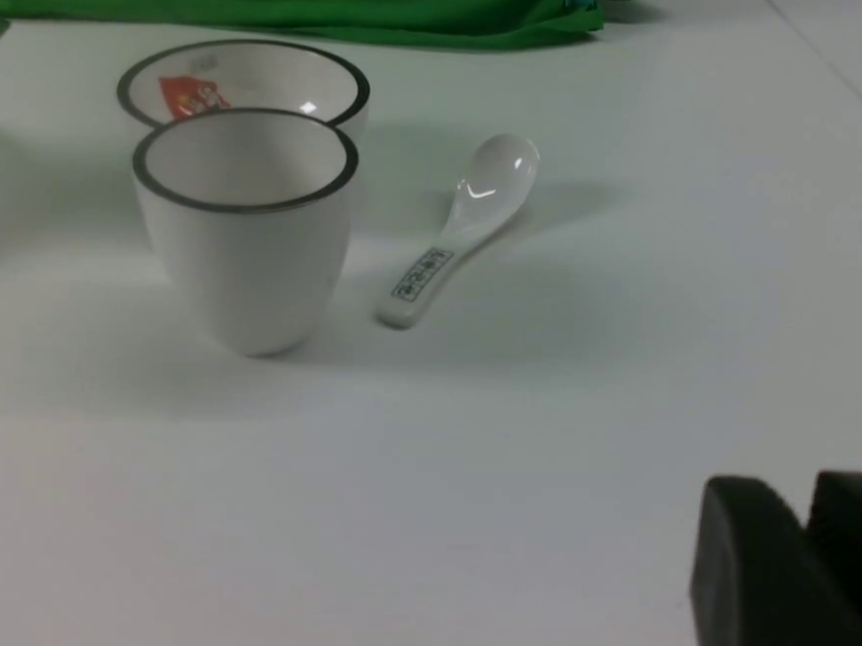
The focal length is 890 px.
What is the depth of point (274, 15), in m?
0.612
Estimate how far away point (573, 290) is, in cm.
40.0
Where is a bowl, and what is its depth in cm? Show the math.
Position in the image: (243, 71)
Opposite edges: (122, 77), (368, 94)
Span in the image = sqrt((368 - 122)**2 + (94 - 77)**2) = 247 px
Physical span ~ 11.5 cm
Distance from the camera = focal length * physical span / span in the image = 890 * 11.5 / 247 = 41.4 cm
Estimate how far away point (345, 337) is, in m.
0.363
